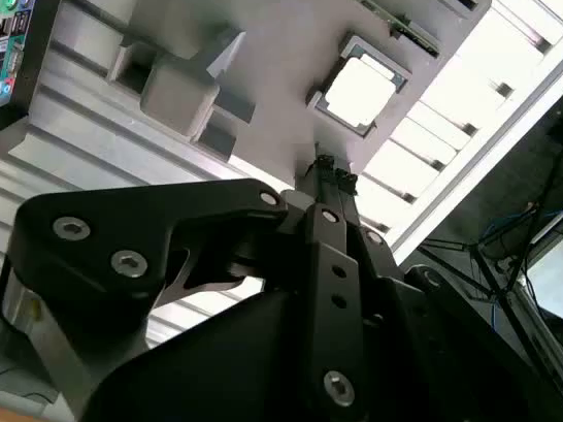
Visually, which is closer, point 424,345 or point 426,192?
point 424,345

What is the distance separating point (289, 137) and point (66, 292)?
0.290 m

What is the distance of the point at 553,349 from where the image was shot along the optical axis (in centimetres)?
107.1

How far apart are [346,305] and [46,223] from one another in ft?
0.194

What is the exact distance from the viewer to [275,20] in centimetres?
29.9

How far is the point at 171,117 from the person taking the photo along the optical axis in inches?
7.71

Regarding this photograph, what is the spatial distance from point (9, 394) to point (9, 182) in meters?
0.693

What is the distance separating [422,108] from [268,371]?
12.27 inches

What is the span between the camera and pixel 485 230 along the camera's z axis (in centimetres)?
139.6

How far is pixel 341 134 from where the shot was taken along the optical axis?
342 mm

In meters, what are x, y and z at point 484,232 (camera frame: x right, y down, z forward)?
(0.708, 0.076, 1.401)

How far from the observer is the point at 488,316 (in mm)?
1564

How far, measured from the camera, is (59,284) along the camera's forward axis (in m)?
0.070

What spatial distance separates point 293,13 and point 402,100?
10.7 cm

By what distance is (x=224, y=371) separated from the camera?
66 millimetres

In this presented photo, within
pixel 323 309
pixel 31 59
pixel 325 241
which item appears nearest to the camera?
pixel 323 309

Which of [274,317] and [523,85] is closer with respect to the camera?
[274,317]

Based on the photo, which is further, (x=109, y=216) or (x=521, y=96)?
(x=521, y=96)

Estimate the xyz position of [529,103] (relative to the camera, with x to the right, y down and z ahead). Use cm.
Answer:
(20.5, -8.9, 32.9)

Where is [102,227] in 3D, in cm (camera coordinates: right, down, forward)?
(-3.5, 0.3, 8.1)

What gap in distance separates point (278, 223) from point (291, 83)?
9.12 inches

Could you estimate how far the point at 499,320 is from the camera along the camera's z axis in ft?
5.081

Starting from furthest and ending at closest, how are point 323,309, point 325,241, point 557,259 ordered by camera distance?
point 557,259 > point 325,241 > point 323,309
